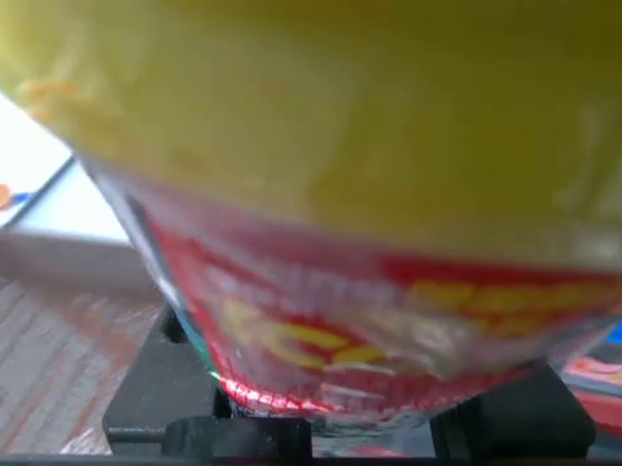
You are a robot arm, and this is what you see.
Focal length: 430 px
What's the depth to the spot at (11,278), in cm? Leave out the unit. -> 54.4
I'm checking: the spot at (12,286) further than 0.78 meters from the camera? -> no
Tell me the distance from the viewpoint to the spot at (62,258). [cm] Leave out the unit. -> 50.5
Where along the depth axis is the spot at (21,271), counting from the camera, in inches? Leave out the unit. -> 21.5
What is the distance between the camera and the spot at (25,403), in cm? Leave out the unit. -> 44.8
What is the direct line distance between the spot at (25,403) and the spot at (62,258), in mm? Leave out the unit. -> 165
